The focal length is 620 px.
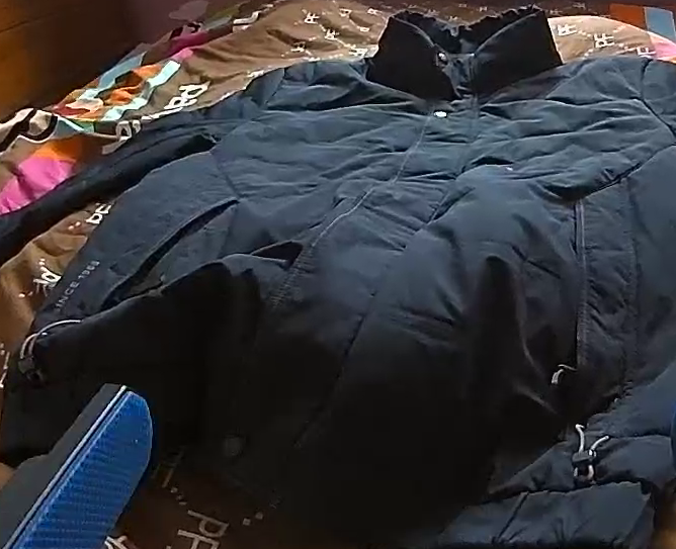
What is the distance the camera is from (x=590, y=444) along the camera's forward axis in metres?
0.286

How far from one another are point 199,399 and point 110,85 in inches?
36.39

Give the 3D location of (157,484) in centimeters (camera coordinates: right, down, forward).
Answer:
(-11.0, 12.8, 35.2)

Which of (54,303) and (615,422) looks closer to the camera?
(615,422)

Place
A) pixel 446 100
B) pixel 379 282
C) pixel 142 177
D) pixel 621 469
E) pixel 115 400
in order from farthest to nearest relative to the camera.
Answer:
pixel 446 100 > pixel 142 177 > pixel 379 282 > pixel 621 469 > pixel 115 400

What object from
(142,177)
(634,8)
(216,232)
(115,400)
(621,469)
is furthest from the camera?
(634,8)

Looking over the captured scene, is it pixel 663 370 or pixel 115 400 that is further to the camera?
pixel 663 370

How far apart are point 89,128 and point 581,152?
0.683m

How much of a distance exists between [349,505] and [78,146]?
69.9 centimetres

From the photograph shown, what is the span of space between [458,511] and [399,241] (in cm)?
17.7

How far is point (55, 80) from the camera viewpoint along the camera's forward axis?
4.129 feet

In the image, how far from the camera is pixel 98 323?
1.089 feet

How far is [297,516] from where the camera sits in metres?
0.307

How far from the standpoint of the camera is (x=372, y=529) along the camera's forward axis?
11.77 inches

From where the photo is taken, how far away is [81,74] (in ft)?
4.396

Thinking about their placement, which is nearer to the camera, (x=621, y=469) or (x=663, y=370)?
(x=621, y=469)

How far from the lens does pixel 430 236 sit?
1.263 ft

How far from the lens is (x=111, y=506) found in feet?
0.341

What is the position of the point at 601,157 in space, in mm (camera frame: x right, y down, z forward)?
(217, -95, 477)

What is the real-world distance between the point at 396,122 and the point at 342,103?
0.079m

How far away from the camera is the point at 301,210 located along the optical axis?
0.467m

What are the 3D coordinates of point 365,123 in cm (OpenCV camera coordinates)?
(2.8, -15.7, 64.1)

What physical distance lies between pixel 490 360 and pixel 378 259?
0.300 feet
